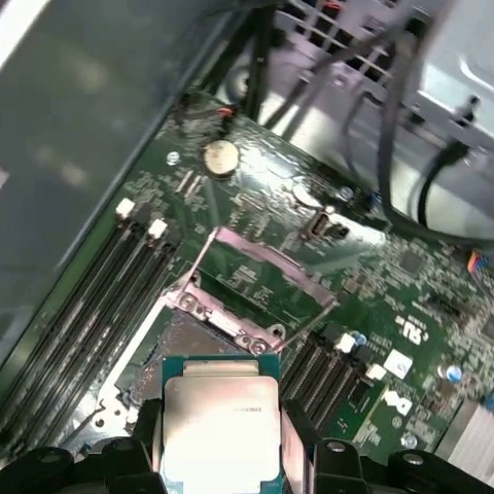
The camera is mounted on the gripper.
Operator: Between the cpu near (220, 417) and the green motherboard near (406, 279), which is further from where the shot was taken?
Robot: green motherboard
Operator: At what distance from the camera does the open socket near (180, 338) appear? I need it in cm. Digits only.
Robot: 22.4
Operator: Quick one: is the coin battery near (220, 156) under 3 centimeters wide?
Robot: yes
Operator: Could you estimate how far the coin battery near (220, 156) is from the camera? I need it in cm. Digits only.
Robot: 23.0
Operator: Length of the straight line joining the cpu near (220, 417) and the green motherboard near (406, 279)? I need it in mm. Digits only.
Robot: 144
